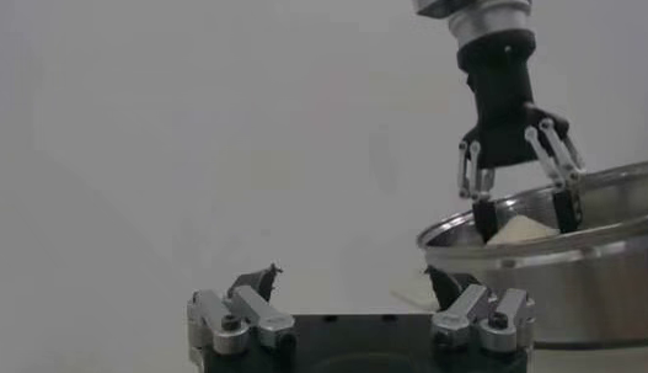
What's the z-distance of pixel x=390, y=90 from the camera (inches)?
27.0 inches, roughly.

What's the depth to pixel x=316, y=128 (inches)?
Depth: 25.8 inches.

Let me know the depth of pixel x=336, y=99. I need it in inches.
About 26.1 inches.

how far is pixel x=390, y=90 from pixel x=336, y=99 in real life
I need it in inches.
Straight line: 3.8 inches.

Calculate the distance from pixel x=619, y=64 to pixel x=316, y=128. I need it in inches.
25.6 inches or so.

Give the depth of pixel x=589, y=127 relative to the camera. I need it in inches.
I'd estimate 30.7 inches.

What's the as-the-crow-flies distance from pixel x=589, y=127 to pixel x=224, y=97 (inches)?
Around 27.2 inches.

